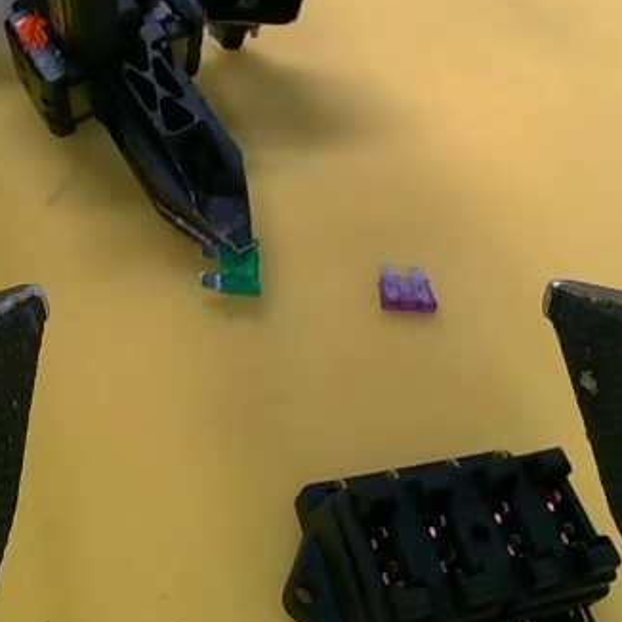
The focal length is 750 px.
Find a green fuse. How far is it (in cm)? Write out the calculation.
Position in the image: (241, 271)
Endpoints: (204, 271), (259, 268)
Size in pixels = √((259 - 204)² + (271 - 268)²) = 55 px
Actual size ≈ 1.8 cm
Distance = focal length × actual size / size in pixels = 750 × 1.8 / 55 = 24.5 cm
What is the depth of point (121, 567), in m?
0.18
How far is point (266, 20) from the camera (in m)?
0.28
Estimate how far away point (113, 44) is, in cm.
23.4
